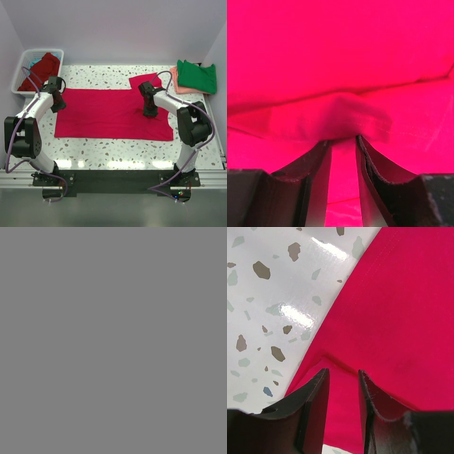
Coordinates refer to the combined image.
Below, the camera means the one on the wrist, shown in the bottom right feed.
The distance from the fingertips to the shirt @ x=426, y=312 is 0.12 meters.
